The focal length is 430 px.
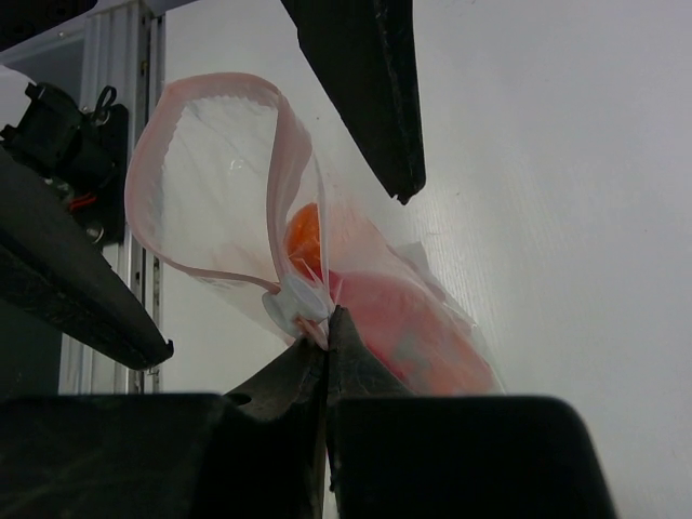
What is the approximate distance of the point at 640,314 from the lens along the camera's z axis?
35.9cm

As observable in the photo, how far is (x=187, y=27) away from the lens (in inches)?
23.24

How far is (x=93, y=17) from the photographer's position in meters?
0.64

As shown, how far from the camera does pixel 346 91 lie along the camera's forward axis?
3.69 inches

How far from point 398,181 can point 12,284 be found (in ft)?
0.27

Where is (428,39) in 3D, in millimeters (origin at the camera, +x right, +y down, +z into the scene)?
(93, -257, 490)

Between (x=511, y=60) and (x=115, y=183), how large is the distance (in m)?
0.48

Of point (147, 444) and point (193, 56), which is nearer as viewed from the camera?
point (147, 444)

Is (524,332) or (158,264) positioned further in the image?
(158,264)

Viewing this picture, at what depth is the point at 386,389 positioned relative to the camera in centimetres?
7.8

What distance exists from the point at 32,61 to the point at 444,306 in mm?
719

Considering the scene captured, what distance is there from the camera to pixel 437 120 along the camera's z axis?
457mm

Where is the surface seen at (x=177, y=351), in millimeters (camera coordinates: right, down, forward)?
(-181, 95, 451)

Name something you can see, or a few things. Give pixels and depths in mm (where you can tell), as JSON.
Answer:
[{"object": "white slider", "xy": [290, 306], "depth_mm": 122}, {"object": "pink zipper strip", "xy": [162, 162]}]

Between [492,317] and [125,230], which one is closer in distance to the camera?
[492,317]

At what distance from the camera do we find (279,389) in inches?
3.11

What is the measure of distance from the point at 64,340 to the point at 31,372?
0.05 metres

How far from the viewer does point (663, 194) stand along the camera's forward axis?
1.255ft
